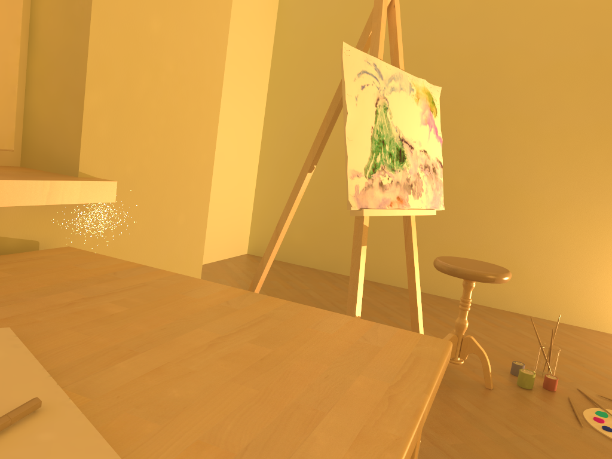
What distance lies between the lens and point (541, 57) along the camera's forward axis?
378 centimetres

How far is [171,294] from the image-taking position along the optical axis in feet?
2.43

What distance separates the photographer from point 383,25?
2.61m

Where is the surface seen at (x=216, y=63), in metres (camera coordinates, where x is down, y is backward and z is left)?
(-0.42, -1.32, 0.22)

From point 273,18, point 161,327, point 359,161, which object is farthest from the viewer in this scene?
point 273,18

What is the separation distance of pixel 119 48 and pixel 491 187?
135 inches

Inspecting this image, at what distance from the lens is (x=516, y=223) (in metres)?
3.93

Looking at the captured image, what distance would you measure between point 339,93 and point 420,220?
1.66m

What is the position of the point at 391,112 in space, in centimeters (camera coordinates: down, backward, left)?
(-58, -261, -42)

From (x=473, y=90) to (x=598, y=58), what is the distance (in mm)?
835

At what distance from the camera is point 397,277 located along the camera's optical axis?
429cm

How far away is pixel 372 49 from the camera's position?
8.51ft

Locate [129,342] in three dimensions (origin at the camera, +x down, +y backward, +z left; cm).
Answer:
(12, -55, 18)

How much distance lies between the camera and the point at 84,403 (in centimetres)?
42

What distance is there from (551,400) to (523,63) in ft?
8.12

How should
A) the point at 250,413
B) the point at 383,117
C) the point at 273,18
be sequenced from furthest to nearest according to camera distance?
the point at 273,18 > the point at 383,117 > the point at 250,413

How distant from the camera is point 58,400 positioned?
1.31 feet

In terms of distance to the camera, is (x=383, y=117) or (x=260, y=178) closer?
(x=383, y=117)

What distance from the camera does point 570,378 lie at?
2.73 meters

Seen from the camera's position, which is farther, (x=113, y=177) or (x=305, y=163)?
(x=305, y=163)

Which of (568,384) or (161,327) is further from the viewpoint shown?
(568,384)

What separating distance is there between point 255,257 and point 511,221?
2.12m

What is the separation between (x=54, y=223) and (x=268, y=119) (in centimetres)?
379
